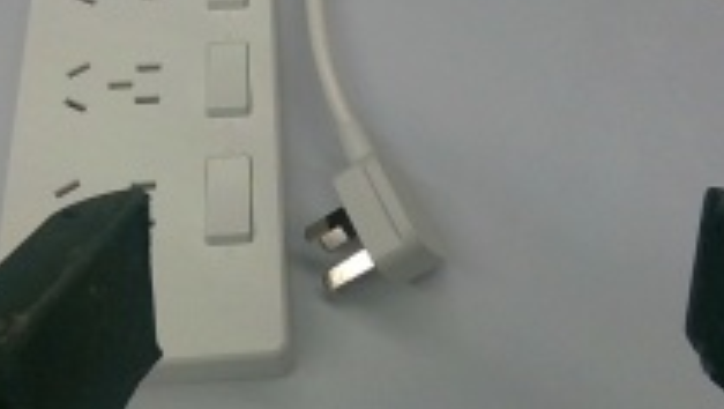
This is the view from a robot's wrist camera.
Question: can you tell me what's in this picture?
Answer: a white power strip with switches sits on a plain pale surface next to a white plug on a cord, with dark gripper fingers at the left and right edges.

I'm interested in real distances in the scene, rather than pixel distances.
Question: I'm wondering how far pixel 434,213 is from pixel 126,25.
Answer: Approximately 12.4 cm

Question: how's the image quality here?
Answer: a bit soft and grainy

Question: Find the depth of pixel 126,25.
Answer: Approximately 25.7 cm

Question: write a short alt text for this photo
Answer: a white plug lying beside a power strip, seen between two dark gripper fingers.

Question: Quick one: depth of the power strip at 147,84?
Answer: Approximately 24.7 cm

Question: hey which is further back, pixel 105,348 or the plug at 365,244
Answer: The plug at 365,244

